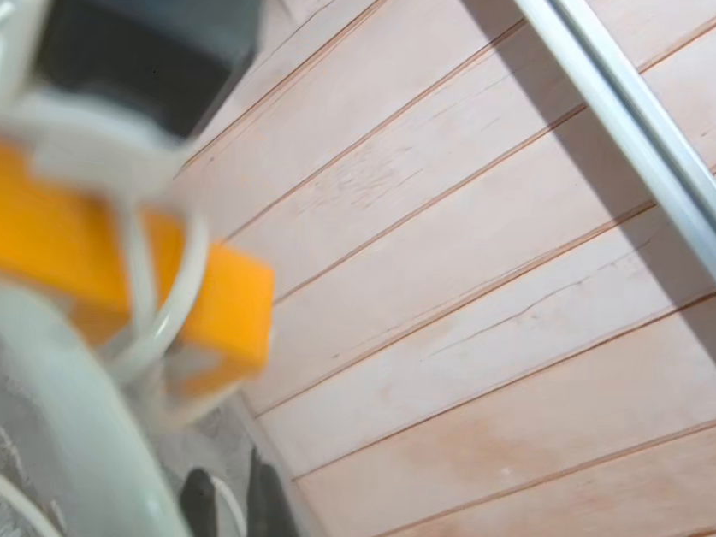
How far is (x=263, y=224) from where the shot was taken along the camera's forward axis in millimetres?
513

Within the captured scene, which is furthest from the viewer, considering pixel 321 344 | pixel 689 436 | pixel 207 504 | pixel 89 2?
pixel 321 344

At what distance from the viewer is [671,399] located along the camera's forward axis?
47.4 centimetres

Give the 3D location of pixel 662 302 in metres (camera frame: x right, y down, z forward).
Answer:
(0.200, 0.016, 0.455)

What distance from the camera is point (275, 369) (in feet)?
1.816

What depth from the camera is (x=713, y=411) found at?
18.44 inches

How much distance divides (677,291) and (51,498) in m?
0.433

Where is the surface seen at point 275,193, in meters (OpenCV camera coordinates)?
(-0.077, -0.063, 0.502)

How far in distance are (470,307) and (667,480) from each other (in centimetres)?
16.8

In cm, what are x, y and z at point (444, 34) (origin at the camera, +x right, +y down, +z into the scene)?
(6.1, -16.5, 43.1)

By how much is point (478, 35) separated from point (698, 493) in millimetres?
337

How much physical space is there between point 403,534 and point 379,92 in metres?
0.362

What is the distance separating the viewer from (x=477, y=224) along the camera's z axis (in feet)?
1.539

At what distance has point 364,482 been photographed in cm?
56.2

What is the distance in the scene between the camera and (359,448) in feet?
1.815

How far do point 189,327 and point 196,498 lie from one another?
72 millimetres

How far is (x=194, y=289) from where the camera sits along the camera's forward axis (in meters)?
0.153

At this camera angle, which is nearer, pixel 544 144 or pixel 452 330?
pixel 544 144

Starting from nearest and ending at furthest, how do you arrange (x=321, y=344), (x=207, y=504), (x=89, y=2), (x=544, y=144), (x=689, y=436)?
1. (x=89, y=2)
2. (x=207, y=504)
3. (x=544, y=144)
4. (x=689, y=436)
5. (x=321, y=344)

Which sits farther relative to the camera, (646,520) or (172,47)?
(646,520)

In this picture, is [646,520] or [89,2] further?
[646,520]

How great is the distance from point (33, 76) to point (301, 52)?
15.86 inches

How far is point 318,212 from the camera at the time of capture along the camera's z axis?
498mm
